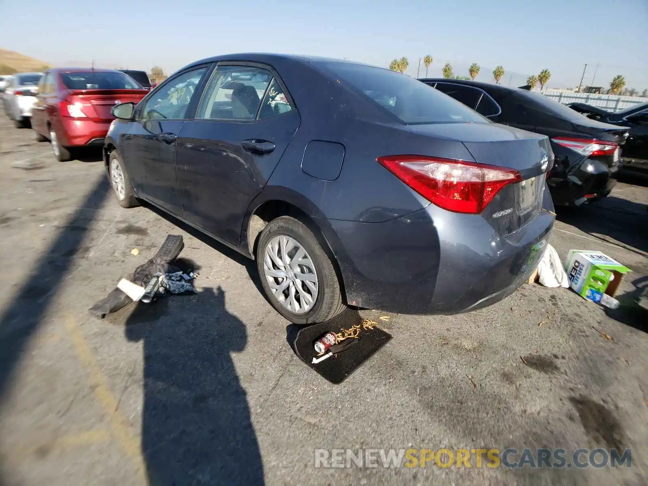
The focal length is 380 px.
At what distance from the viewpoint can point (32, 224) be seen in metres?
4.18

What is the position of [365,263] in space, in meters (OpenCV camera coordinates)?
(0.23, 0.12, 2.08)

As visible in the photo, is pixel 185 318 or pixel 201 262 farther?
pixel 201 262

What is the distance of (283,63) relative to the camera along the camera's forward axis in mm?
2566

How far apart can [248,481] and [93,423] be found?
0.84 metres

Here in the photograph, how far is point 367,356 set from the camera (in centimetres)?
238

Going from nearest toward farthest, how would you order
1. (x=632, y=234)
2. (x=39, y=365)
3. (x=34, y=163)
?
(x=39, y=365), (x=632, y=234), (x=34, y=163)

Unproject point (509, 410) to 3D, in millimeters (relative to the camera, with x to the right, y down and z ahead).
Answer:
(1010, 909, 2045)

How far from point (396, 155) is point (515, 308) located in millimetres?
1878

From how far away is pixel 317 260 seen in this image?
2285 mm

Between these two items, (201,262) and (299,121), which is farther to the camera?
(201,262)

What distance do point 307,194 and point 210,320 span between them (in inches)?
46.9

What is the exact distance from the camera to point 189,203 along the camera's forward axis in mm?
3219

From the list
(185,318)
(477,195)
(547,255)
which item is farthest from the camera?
(547,255)

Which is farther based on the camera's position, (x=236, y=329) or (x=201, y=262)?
(x=201, y=262)

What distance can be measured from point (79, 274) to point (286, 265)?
1.94 meters

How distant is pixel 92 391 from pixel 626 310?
3.85 metres

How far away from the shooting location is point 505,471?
1727mm

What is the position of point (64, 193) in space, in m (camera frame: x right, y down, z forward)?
(-3.68, -0.70, 5.33)

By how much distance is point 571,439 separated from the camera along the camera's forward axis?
6.21 feet

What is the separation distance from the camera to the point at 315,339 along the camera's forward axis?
245cm

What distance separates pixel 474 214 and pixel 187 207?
2.39m

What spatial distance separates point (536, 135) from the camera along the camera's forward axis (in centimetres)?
243
